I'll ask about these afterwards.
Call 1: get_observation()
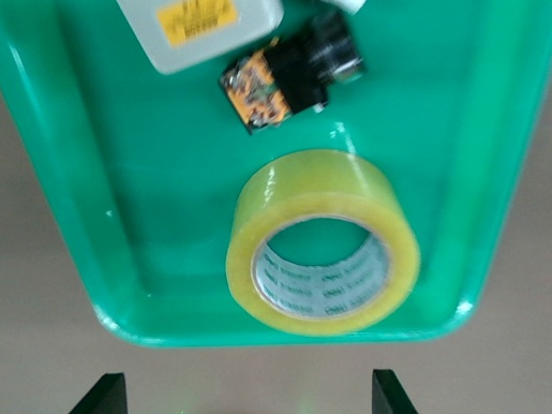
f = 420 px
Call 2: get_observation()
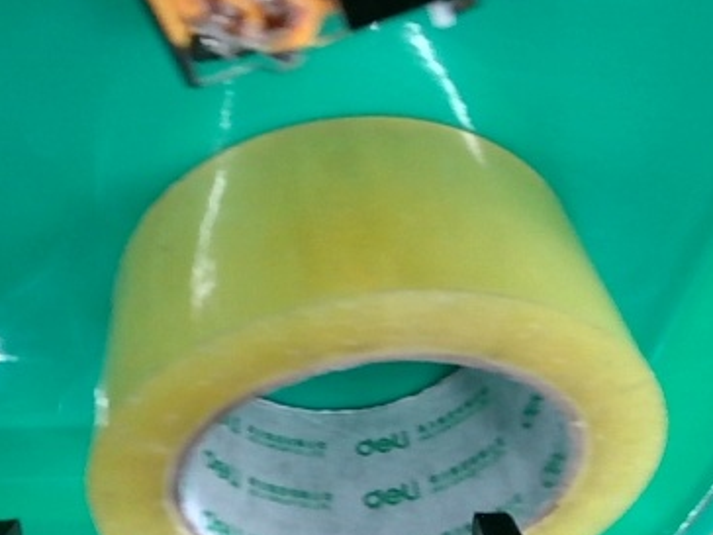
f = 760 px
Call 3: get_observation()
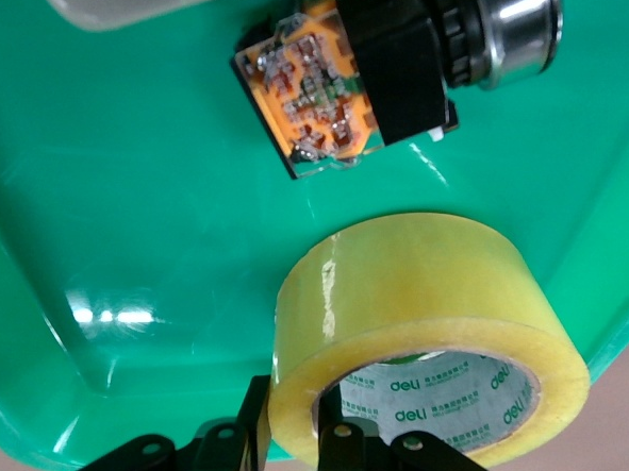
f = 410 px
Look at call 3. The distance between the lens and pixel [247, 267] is 16.0 centimetres.
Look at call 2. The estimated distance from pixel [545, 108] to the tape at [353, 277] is 5.9 centimetres.
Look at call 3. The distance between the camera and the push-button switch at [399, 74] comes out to 8.9 centimetres.
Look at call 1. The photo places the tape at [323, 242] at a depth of 29.1 centimetres.
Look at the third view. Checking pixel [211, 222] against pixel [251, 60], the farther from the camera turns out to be pixel [211, 222].
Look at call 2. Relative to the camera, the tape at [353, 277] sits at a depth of 12.2 centimetres.
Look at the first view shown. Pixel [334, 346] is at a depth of 35.5 centimetres.
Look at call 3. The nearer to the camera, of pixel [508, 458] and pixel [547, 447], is pixel [508, 458].
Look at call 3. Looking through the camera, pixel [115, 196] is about 13.3 centimetres away.
